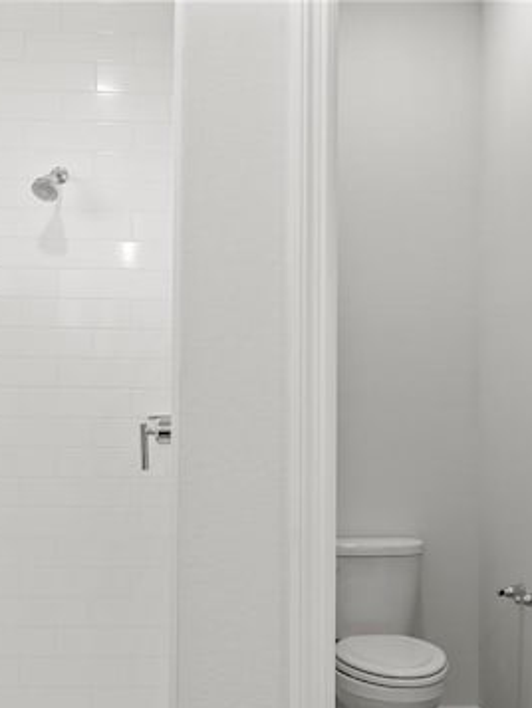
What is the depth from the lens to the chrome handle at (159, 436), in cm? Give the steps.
Edge pixels: (149, 415), (149, 470)
Real size across the view ≈ 13.7 cm
Size in the image = 470 − 415 = 55 px
Focal length ≈ 770 px
Depth = focal length × real size / size in the image = 770 × 13.7 / 55 = 191.8 cm
